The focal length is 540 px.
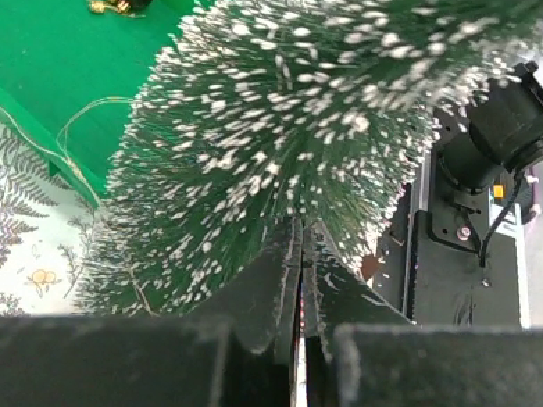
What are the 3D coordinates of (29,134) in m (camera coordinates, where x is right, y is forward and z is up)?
(-0.179, 0.410, 0.052)

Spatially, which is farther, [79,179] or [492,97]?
[492,97]

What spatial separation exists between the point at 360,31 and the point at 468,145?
0.468 metres

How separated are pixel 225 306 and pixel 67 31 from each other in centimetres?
51.9

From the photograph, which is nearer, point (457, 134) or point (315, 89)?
point (315, 89)

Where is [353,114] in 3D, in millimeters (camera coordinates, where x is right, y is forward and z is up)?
(21, 135, 23)

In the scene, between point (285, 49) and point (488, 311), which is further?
point (488, 311)

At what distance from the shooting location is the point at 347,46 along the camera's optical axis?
12.6 cm

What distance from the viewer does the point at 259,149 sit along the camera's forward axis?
0.145 m

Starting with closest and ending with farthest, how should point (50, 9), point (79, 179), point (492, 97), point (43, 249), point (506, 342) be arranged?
point (506, 342)
point (79, 179)
point (43, 249)
point (492, 97)
point (50, 9)

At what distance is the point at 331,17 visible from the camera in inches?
4.94

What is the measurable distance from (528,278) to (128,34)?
1.607ft

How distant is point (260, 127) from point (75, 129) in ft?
1.270

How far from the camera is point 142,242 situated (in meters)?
0.176

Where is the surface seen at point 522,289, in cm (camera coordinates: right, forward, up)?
(26.0, 55.1, -8.9)

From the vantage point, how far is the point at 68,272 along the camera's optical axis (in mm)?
429

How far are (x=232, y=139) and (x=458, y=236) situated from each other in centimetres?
45.4

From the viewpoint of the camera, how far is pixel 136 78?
531 millimetres

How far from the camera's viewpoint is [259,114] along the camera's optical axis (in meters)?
0.142

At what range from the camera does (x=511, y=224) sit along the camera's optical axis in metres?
0.590

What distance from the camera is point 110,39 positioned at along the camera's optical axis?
0.544 metres

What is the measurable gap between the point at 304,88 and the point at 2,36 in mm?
471

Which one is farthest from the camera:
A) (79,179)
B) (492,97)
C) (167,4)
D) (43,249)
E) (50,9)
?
(167,4)
